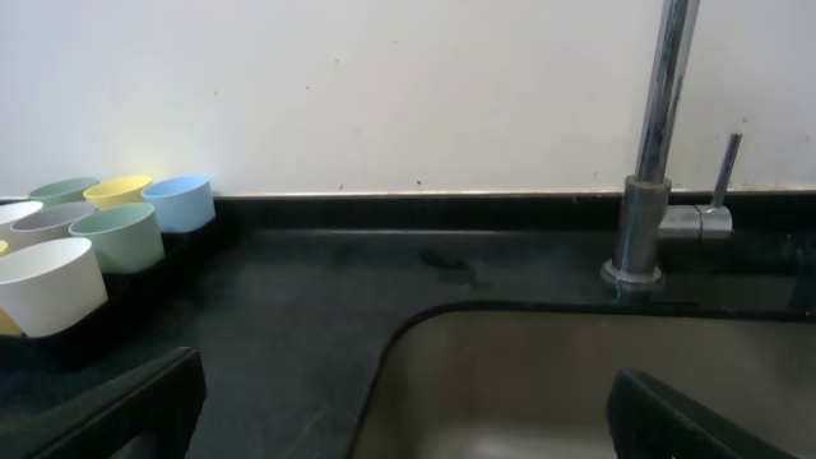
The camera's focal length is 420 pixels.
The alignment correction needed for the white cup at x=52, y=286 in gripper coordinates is 293 mm to the left and 122 mm down.
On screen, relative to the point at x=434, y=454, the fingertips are higher.
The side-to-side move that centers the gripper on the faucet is 210 mm to the right.
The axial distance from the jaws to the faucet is 259 mm.
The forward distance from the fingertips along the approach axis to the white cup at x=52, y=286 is 202 mm.
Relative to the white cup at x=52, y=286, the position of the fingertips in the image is lower.
